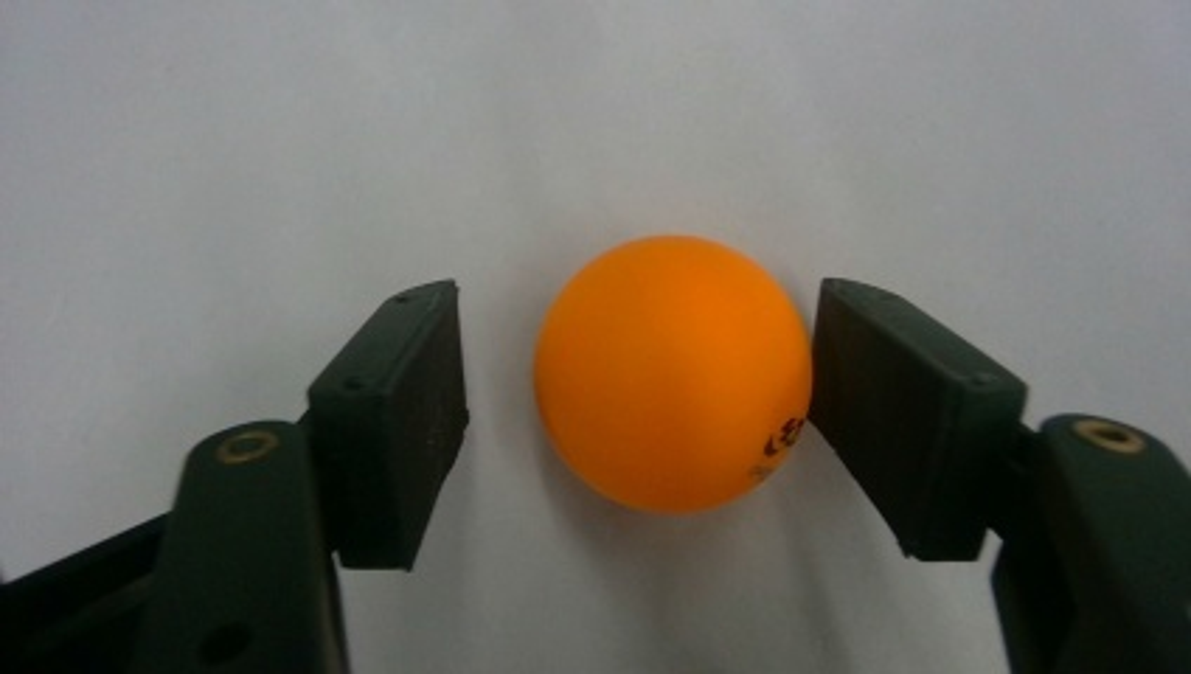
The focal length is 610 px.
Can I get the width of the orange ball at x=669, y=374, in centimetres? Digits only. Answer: 3.7
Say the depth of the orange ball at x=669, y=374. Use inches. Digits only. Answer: 3.0
